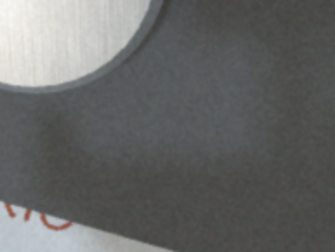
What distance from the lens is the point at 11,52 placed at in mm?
249

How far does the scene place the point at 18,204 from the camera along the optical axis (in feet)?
1.02

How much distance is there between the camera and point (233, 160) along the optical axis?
0.31 m

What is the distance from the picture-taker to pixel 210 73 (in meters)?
0.29
